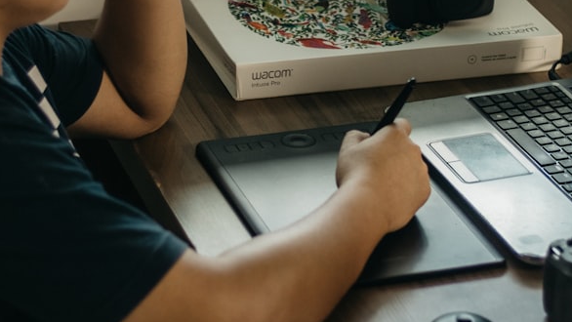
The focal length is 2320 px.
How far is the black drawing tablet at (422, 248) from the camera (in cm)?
249.0
